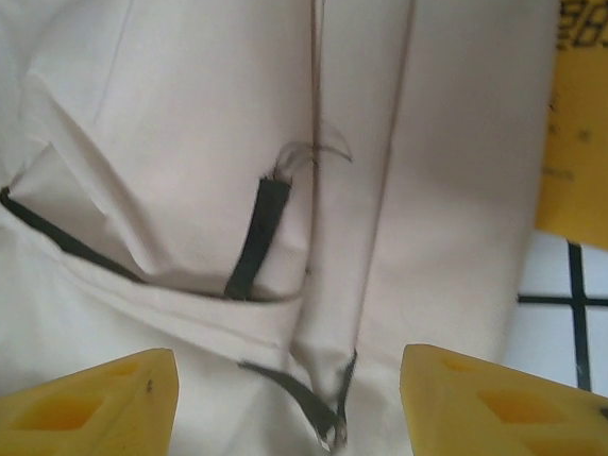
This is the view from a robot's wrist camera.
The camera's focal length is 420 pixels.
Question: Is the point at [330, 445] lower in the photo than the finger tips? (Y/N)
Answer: Y

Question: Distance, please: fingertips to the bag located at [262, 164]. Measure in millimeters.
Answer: about 86 mm

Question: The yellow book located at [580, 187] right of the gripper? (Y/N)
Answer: Y

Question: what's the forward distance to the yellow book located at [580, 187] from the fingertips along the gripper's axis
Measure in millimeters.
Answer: about 44 mm

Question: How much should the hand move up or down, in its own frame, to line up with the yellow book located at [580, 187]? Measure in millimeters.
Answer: 25 mm up

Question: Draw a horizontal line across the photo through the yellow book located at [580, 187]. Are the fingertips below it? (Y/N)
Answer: Y

